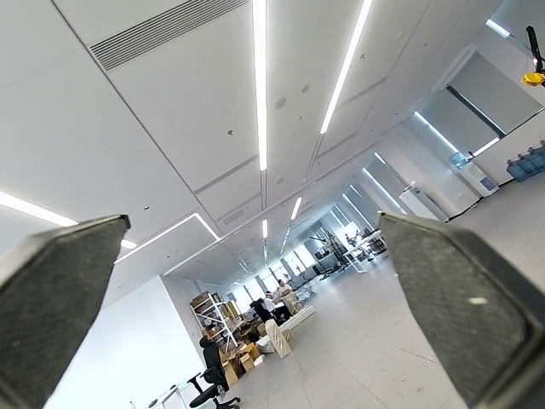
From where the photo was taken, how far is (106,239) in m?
0.080

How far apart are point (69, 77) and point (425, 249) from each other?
6.406 ft

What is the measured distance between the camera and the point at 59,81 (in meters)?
1.414

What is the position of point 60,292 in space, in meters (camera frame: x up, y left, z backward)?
(-0.018, 0.050, -0.061)

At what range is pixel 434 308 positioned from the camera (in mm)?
69

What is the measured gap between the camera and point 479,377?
58 millimetres

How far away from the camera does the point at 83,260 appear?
7.0 centimetres

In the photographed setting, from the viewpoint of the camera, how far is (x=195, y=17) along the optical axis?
5.046ft

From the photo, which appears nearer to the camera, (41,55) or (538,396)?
(538,396)

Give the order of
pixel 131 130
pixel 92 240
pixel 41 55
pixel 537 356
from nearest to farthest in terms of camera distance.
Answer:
pixel 537 356 → pixel 92 240 → pixel 41 55 → pixel 131 130

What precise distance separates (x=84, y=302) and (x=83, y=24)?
1.788 m

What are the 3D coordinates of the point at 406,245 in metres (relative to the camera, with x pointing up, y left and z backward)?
(-0.009, -0.040, -0.076)

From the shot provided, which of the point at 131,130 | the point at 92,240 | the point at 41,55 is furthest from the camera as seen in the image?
the point at 131,130

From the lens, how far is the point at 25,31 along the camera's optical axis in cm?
114.1

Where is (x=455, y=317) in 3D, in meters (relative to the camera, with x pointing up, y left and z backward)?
(-0.024, -0.044, -0.062)

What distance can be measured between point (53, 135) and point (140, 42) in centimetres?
81.9

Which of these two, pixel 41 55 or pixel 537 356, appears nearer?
pixel 537 356

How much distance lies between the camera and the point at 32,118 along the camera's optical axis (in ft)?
4.891

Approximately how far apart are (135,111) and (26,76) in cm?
60.8

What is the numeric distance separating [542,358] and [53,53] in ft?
6.236

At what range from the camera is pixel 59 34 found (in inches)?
48.76
